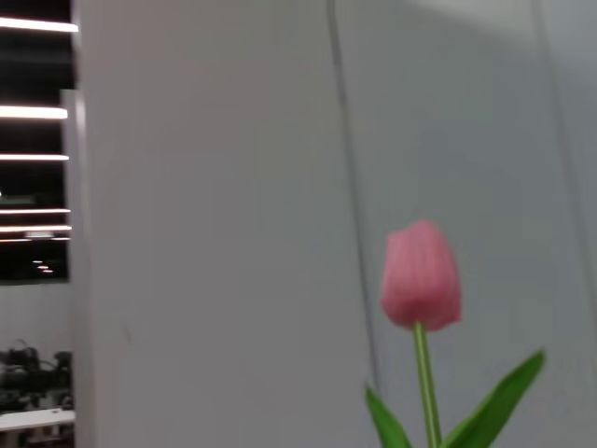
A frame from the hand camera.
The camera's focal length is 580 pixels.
(1) If you measured straight from the spot at pixel (24, 133) to the spot at pixel (460, 167) with a ruler, what would you get?
Solution: 5.272 metres
(2) Camera-wise, the spot at pixel (24, 133) or the spot at pixel (304, 91), which is closer?
Solution: the spot at pixel (304, 91)
(3) What depth does the camera see the spot at pixel (539, 428) at?
Solution: 0.875 metres
(4) How distant is the spot at pixel (244, 26) from the spot at pixel (151, 40)?
Solution: 0.145 metres
(5) I want to know how far the spot at pixel (494, 143) is from the camera.
Solution: 0.951 metres
(6) how far the spot at pixel (304, 91) from the spot at pixel (539, 428)
Solution: 0.621 metres
(7) Find the distance between the spot at pixel (151, 40) and the camera.
Solution: 0.828 metres
(8) How far is the spot at pixel (244, 26) from me, looking through this camera?
Solution: 0.883 metres
